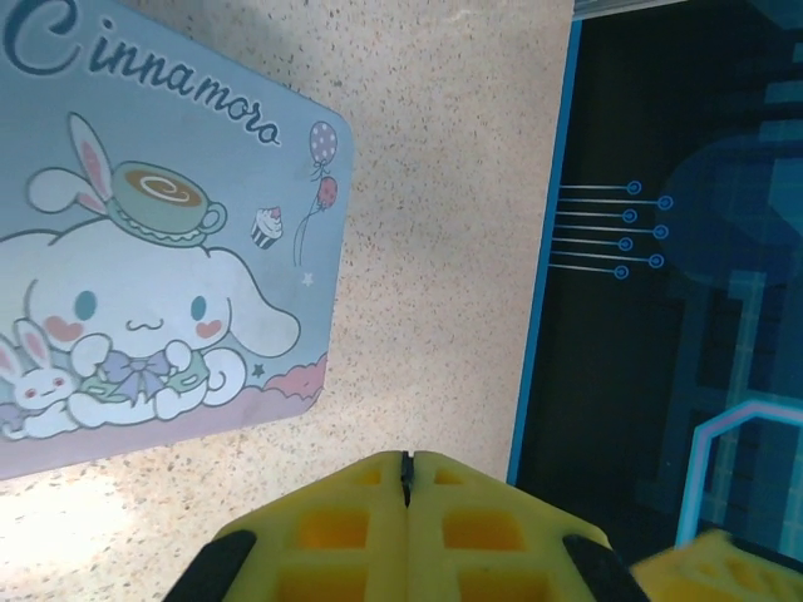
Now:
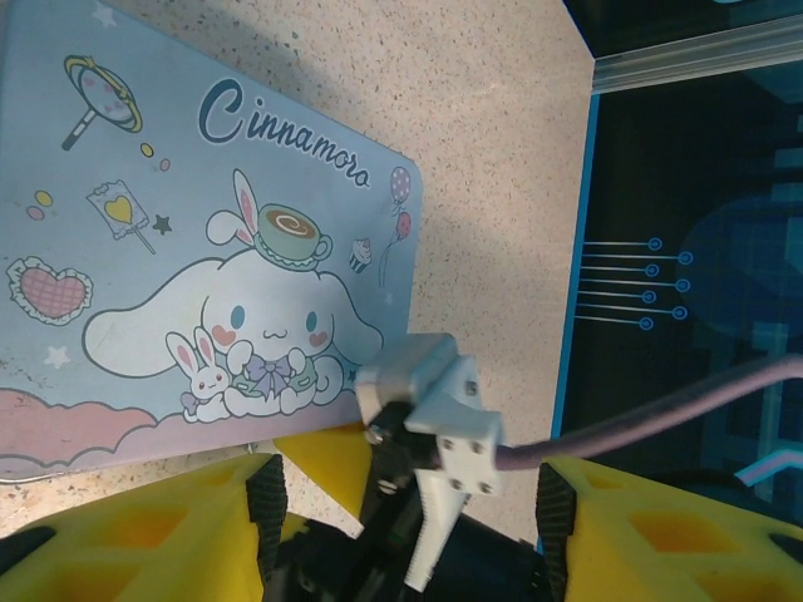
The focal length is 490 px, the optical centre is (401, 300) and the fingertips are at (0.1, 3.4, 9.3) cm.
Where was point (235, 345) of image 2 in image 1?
[82, 340]
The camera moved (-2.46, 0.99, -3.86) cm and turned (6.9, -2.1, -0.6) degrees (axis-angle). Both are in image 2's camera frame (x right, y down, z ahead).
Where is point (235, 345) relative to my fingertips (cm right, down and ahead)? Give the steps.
In image 1: (82, 340)
Lens distortion: small
Without the rotation = (82, 340) rotated by (-6.9, 2.1, 0.6) degrees = (101, 395)
Shift in x = 101 − 235 = -134 px
Pixels from centre = 101 − 401 = -300 px
Depth = (focal length × move right − pixels from centre × move ahead) / shift = (490 × (-2.46) − (-300) × (-3.86)) / (-134) = (-1205.4 − 1158) / (-134) = -2363.4 / (-134) = 17.6 cm
Right of the camera = (x − centre x) × depth / focal length = (235 − 401) × 17.6 / 490 = -6.0 cm
Down from the camera = (y − centre y) × depth / focal length = (345 − 300) × 17.6 / 490 = 1.6 cm
From the fingertips = (right, down, depth) − fingertips = (-6.0, 1.6, 17.6) − (0.1, 3.4, 9.3) = (-6.1, -1.8, 8.3) cm
Would closing now pinch that exact spot? no
